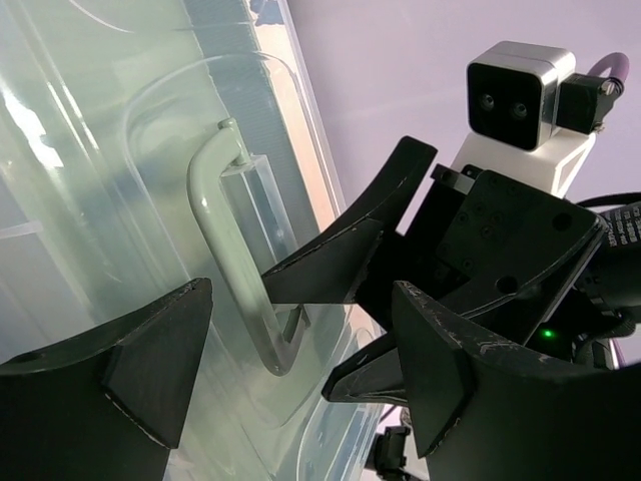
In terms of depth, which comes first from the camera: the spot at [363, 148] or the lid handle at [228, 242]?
the lid handle at [228, 242]
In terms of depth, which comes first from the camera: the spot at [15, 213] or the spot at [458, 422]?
the spot at [458, 422]
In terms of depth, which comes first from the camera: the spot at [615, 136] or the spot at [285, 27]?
the spot at [285, 27]
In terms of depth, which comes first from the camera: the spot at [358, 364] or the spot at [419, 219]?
the spot at [358, 364]
